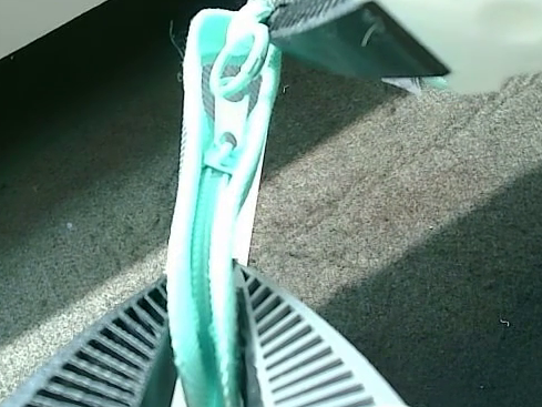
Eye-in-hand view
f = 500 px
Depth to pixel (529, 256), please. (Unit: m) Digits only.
0.322
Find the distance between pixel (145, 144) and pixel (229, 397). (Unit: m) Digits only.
0.294
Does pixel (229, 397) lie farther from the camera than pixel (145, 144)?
No
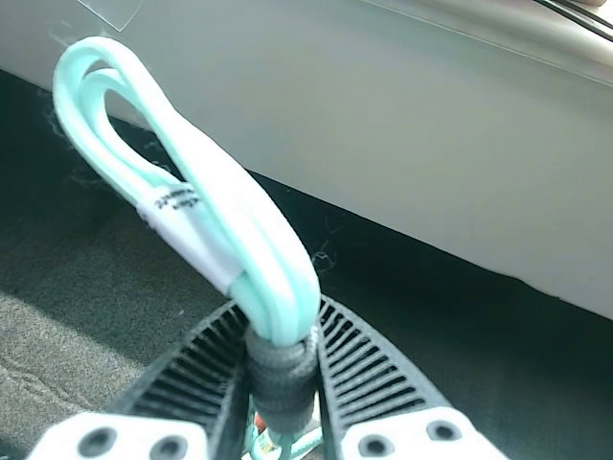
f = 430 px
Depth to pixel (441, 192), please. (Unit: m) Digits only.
0.416
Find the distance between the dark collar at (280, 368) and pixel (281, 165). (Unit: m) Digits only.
0.412
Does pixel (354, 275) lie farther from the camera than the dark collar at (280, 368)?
Yes
